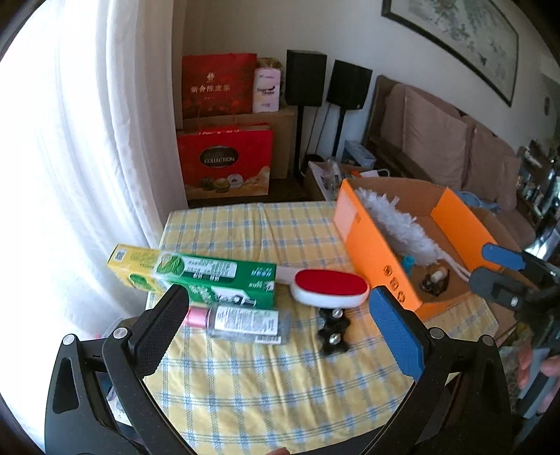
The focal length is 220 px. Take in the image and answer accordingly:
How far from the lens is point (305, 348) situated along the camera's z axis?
22.8 centimetres

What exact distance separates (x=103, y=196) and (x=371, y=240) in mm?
427

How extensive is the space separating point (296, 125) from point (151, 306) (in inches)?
35.59

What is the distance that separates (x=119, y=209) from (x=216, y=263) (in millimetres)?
239

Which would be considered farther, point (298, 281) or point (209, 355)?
point (298, 281)

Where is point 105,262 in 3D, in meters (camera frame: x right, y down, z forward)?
(-0.356, 0.076, 0.338)

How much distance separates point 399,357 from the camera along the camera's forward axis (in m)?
0.066

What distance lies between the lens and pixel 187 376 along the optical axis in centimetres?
18.9

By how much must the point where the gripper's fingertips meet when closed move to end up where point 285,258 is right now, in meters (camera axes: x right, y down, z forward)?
(0.012, 0.015, 0.203)

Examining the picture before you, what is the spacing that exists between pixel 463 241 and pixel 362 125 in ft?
3.124

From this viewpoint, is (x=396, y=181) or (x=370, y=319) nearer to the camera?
(x=370, y=319)

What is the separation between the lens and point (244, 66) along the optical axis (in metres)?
0.517

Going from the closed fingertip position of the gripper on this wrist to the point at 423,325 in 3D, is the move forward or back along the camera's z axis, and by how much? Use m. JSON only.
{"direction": "back", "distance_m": 0.063}

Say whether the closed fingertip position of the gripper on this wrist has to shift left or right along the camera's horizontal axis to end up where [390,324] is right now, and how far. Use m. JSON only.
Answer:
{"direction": "right", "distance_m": 0.050}

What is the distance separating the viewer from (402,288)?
0.205m

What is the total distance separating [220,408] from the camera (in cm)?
16.6

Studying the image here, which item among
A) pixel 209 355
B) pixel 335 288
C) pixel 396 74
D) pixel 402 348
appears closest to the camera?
pixel 402 348

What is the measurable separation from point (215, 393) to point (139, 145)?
359mm

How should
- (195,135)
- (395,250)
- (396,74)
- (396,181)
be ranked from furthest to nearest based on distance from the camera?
1. (396,74)
2. (195,135)
3. (396,181)
4. (395,250)

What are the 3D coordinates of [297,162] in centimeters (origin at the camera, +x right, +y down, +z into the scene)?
(9.2, -30.4, 100.2)

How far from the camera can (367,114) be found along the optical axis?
3.371ft

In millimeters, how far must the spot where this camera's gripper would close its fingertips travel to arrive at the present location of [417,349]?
90

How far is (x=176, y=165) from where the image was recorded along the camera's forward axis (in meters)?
0.491

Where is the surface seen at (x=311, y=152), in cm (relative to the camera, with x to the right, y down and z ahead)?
(18.4, -40.2, 112.9)

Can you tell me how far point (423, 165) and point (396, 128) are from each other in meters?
0.233

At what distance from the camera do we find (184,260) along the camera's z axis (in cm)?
24.5
